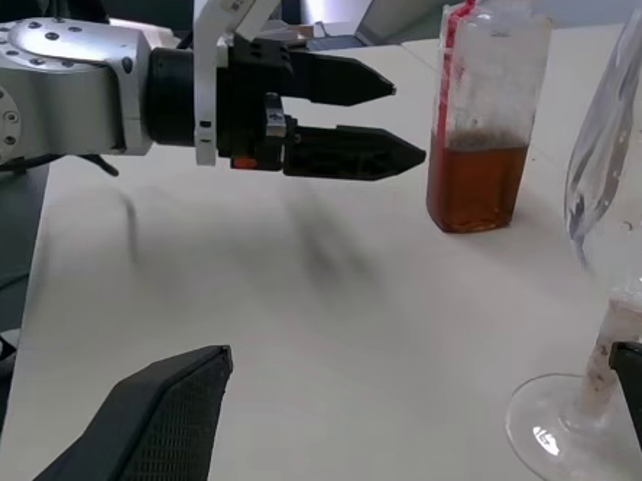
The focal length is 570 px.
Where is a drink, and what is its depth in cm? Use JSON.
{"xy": [474, 185], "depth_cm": 35.8}
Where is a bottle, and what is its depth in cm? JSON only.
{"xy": [493, 35], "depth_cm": 30.2}
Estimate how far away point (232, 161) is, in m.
0.306
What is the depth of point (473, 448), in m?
0.250
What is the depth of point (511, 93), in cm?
32.4
